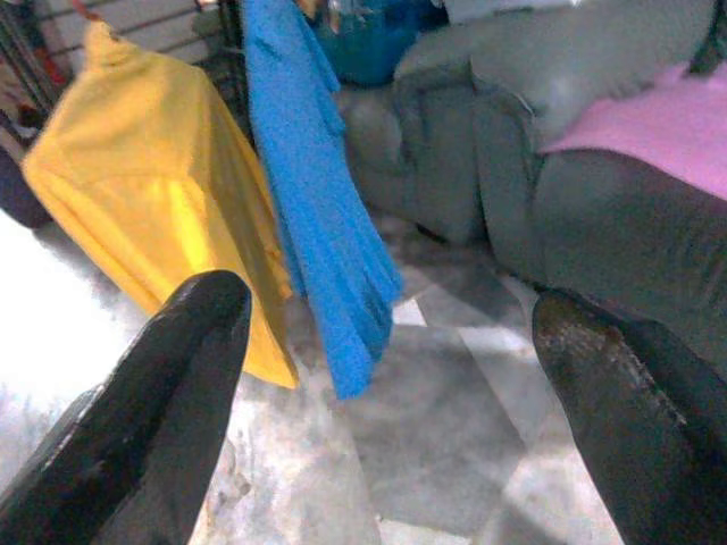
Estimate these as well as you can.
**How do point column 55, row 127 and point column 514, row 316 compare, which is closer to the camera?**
Point column 55, row 127.

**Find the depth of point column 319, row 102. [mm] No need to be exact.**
774 mm.

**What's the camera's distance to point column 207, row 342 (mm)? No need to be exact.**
73 mm.

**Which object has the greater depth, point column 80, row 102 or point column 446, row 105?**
Point column 446, row 105.

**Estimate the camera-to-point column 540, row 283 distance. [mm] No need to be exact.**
1004 mm.

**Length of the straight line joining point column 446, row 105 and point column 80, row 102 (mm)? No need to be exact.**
681 mm.

